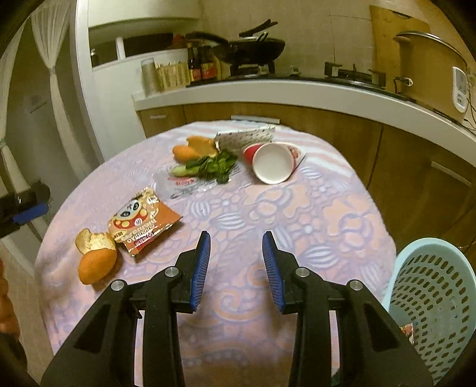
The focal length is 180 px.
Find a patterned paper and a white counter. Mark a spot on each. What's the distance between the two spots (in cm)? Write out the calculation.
Patterned paper: pixel (244, 137), depth ≈ 25.5 cm
White counter: pixel (297, 89), depth ≈ 31.8 cm
Difference in the image plane ≈ 17.4 cm
Depth difference = 31.8 − 25.5 = 6.3 cm
Distance = √(difference in the image plane² + depth difference²) = √(17.4² + 6.3²) = 18.5 cm
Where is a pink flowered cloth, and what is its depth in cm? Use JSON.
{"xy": [312, 226], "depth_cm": 16.9}
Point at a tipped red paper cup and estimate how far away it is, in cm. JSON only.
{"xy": [273, 162], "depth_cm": 21.5}
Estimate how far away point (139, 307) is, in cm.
6.4
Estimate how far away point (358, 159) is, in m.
0.330
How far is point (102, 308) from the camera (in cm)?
4.9
